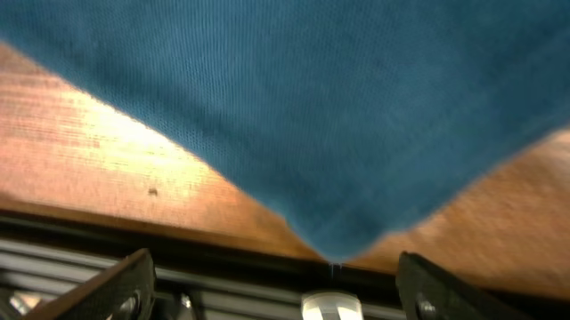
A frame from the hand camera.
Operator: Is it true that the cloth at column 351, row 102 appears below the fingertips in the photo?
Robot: no
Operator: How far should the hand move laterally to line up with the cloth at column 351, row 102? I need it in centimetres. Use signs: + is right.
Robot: +2.2
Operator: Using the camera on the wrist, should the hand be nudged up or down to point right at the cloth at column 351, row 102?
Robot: up
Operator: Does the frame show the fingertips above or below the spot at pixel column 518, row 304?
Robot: above
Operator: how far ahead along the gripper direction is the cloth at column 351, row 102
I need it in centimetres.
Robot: 1.9
